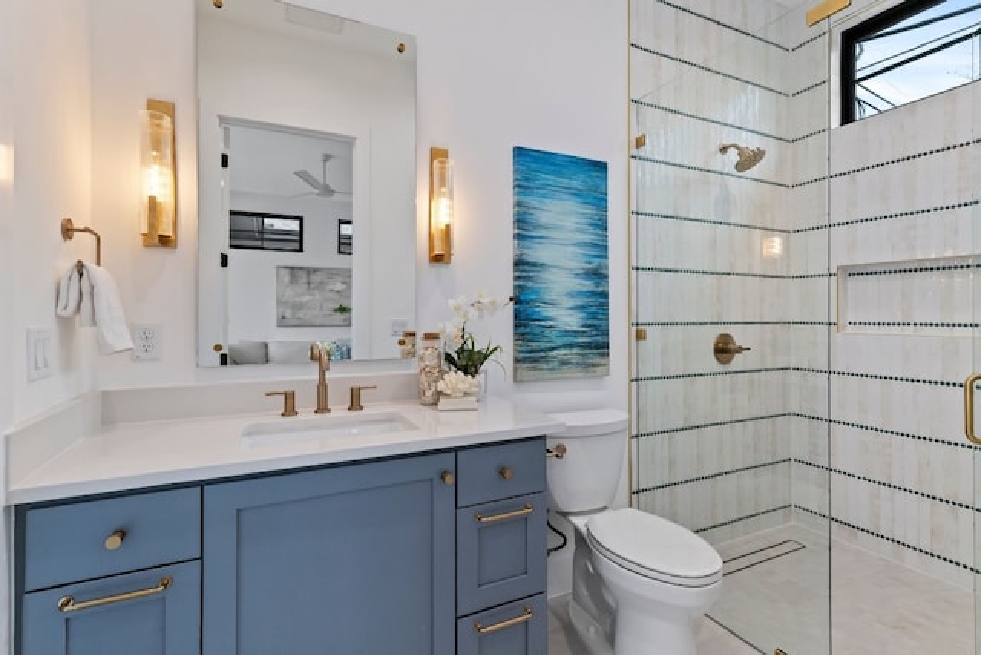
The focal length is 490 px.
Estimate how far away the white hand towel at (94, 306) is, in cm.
118.8
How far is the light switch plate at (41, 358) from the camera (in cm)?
107.0
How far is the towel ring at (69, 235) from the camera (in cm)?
121.5
